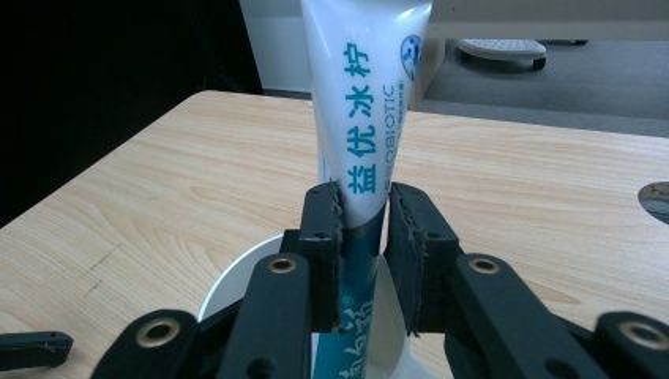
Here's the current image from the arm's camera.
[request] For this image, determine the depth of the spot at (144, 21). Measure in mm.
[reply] 1350
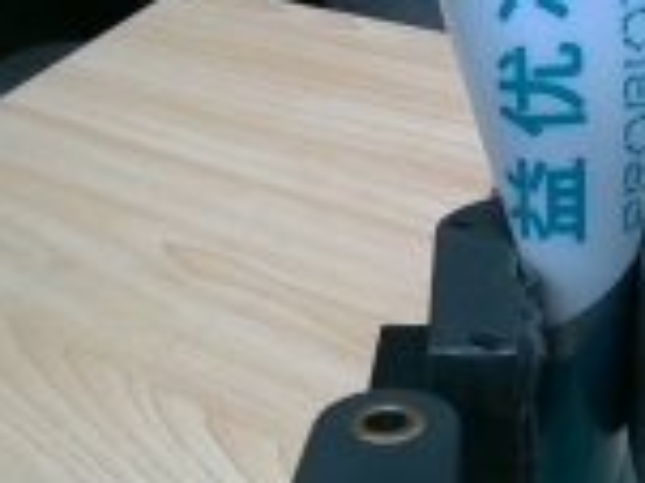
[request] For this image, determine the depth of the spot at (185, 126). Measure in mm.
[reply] 435
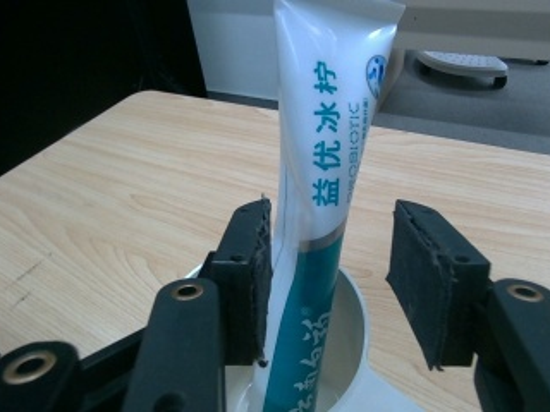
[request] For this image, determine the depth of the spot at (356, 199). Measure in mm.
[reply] 311
